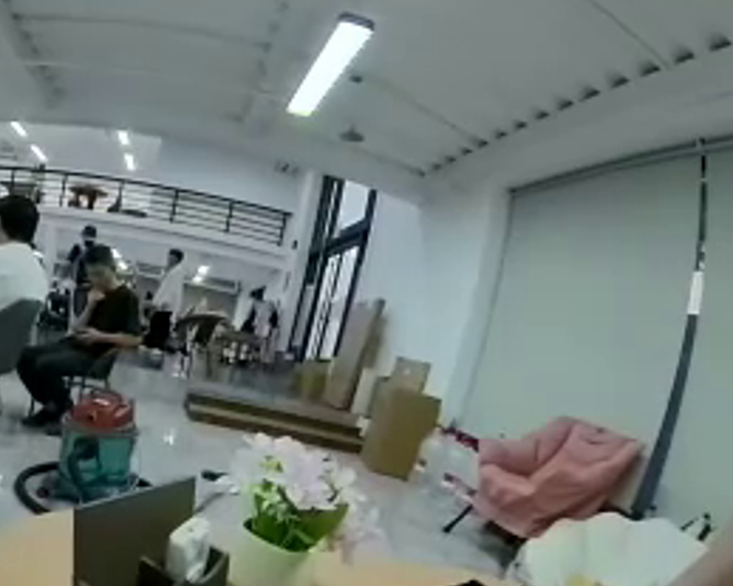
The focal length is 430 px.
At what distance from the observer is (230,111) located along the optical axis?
13.387 feet

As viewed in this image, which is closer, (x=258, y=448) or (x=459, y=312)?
(x=258, y=448)

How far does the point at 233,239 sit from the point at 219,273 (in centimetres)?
42.0

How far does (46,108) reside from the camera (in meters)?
3.457

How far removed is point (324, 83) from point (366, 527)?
9.862 feet

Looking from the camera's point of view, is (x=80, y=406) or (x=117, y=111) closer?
(x=80, y=406)

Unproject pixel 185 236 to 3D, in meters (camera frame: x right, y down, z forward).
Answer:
(-1.929, -0.728, 4.744)

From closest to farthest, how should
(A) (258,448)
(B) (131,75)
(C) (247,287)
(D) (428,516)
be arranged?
(A) (258,448) < (D) (428,516) < (B) (131,75) < (C) (247,287)

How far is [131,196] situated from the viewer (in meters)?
4.522

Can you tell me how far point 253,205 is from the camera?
200.90 inches

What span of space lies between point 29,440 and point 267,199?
396.6cm

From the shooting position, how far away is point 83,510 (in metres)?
0.222

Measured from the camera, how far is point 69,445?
4.038 feet

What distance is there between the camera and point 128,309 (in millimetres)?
2372

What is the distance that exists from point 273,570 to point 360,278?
5.072 m

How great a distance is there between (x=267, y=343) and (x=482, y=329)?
2.415 meters

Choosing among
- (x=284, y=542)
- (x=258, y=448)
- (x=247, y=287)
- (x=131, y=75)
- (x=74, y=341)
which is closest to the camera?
(x=284, y=542)

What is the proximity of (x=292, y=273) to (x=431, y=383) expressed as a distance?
215.1 centimetres

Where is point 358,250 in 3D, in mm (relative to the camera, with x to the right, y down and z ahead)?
(-93, -494, 5509)

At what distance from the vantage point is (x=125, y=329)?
92.08 inches

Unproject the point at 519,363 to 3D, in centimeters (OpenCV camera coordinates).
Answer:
(118.1, 48.0, 355.6)

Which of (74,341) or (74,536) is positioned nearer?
(74,536)

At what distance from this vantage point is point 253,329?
5.106m
